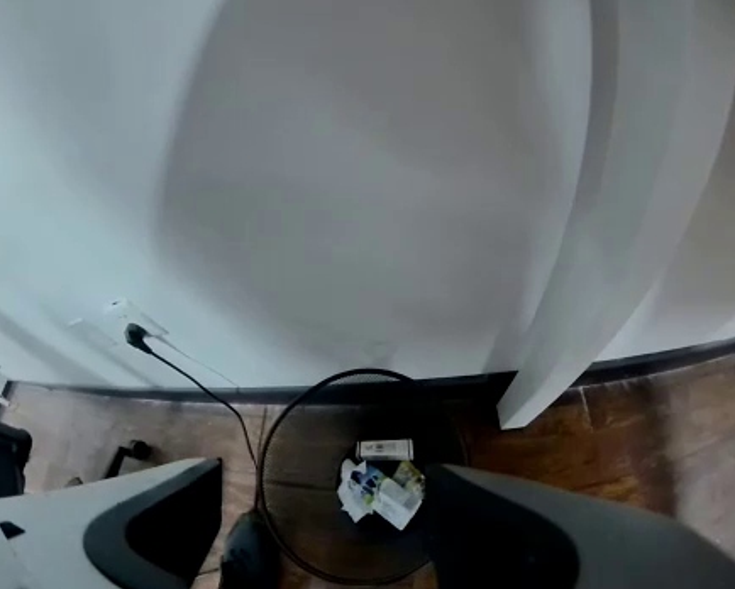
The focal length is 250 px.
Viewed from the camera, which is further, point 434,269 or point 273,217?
point 434,269

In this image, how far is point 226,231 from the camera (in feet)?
0.72

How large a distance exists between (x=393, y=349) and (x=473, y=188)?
241 mm

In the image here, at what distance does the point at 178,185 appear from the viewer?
18.0 cm

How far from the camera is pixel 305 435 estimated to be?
0.48 m

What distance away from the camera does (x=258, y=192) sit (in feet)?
0.64

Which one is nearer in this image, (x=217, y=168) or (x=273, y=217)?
(x=217, y=168)

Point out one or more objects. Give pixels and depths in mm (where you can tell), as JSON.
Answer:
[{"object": "small white box", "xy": [383, 449], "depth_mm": 409}, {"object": "wall socket", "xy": [138, 330], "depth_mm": 309}, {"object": "white table leg", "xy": [569, 334], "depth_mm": 219}, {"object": "black cable", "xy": [171, 363]}, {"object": "round black bin", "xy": [268, 469], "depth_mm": 431}]

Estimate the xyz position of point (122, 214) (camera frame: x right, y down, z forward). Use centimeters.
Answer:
(-24.1, -9.4, 18.9)

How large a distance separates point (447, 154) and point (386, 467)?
45.8 cm

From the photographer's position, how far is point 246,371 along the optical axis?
432 millimetres

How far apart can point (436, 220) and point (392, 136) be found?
7.8 centimetres

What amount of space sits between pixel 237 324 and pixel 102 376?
0.72 metres

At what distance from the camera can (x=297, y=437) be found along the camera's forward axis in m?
0.47

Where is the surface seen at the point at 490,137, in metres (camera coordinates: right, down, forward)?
(0.087, -0.111, 0.164)

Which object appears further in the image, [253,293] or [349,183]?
[253,293]

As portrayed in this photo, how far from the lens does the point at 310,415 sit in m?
0.50

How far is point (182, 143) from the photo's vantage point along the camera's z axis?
0.16 metres
